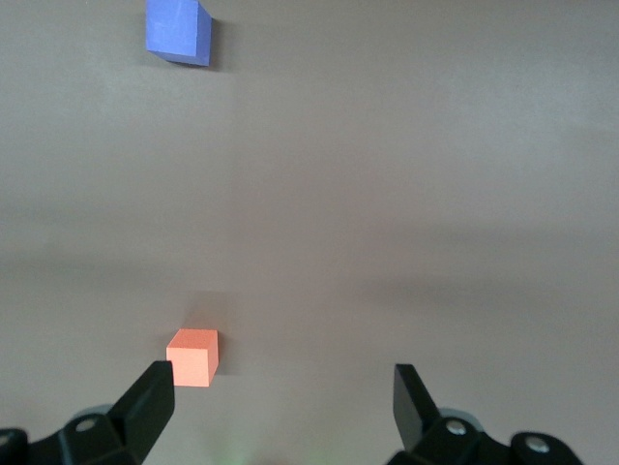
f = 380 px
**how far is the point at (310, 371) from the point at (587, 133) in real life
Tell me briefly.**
The distance is about 21.6 inches.

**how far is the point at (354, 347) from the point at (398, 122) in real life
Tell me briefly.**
The distance is about 13.9 inches.

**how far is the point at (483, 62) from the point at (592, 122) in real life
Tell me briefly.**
The distance is about 7.2 inches.

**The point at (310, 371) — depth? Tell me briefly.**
24.3 inches, roughly.

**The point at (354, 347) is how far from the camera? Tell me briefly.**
The depth is 23.9 inches.

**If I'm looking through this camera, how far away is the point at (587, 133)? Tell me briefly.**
Somewhere near 20.8 inches.

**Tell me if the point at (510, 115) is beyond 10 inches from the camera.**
yep

